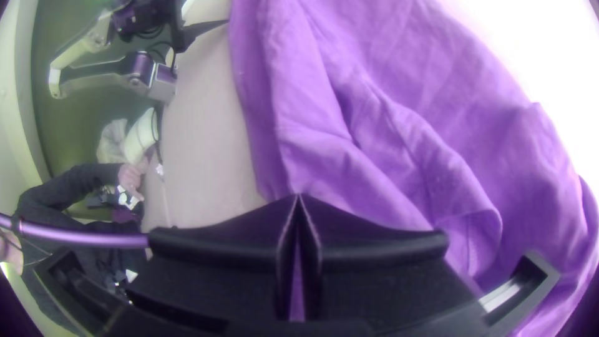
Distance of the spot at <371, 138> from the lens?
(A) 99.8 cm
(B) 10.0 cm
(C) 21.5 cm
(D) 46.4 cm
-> (B) 10.0 cm
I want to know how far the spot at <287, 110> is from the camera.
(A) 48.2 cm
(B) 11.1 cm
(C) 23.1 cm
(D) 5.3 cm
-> (B) 11.1 cm
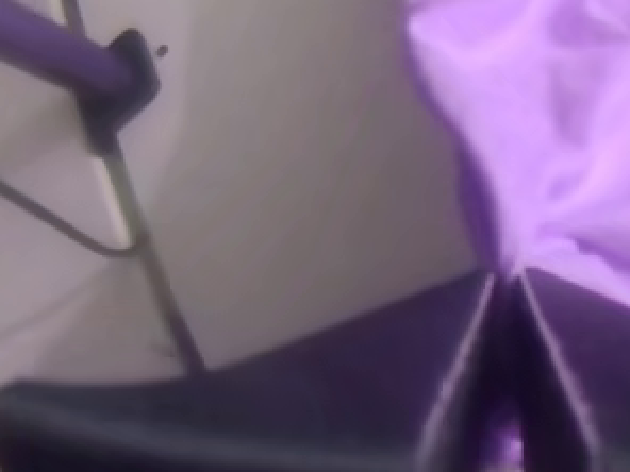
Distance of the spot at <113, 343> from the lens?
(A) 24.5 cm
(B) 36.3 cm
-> (B) 36.3 cm
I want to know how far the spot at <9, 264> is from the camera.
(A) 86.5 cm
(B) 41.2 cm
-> (B) 41.2 cm
